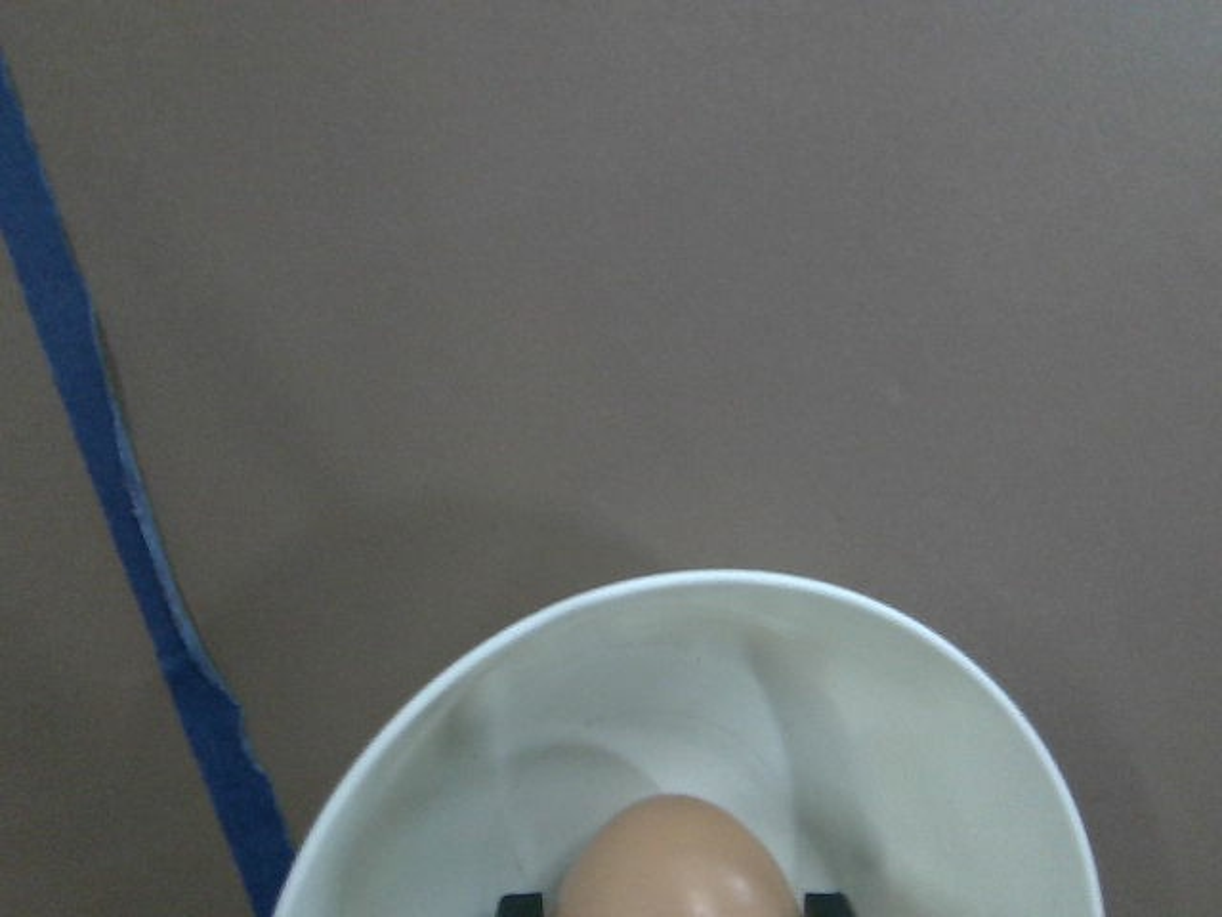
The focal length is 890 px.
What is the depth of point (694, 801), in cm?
16.2
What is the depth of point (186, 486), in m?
0.155
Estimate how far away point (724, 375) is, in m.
0.173
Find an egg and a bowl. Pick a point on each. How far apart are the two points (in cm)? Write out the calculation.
Egg: at (678, 864), depth ≈ 14.9 cm
Bowl: at (917, 765), depth ≈ 15.6 cm
Offset in the image plane ≈ 4.5 cm
Depth offset = 15.6 - 14.9 = 0.7 cm
Distance = sqrt(offset in the image plane^2 + depth offset^2) = sqrt(4.5^2 + 0.7^2) = 4.6 cm
